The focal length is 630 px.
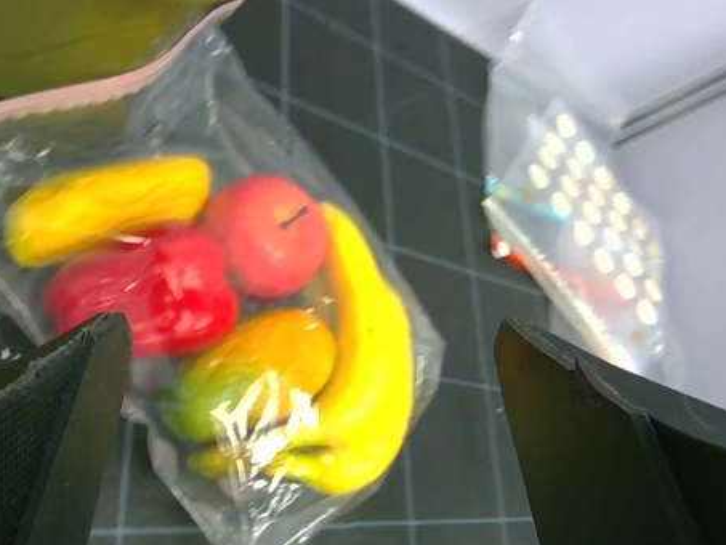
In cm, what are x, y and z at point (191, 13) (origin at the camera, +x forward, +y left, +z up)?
(28.5, 8.0, 12.0)

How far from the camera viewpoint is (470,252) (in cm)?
60.7

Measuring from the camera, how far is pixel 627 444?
9.1cm

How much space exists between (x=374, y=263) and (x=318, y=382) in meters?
0.093

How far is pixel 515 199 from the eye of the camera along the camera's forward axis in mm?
664

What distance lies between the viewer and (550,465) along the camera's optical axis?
0.120 metres

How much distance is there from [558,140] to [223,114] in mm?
473

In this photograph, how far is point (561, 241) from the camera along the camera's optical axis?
2.263 ft

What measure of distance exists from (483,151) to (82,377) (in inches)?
24.09

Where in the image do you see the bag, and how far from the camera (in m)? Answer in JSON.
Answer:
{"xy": [239, 544], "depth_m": 0.314}

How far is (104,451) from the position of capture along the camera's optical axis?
131mm

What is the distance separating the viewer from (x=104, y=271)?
0.305 metres

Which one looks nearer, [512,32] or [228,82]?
[228,82]

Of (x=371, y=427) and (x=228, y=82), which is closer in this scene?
(x=371, y=427)

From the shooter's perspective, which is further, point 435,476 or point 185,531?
point 435,476

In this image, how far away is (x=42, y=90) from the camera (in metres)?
0.318

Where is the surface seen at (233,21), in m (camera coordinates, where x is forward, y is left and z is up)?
(0.494, 0.104, 0.202)

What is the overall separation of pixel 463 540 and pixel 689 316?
20.43 inches
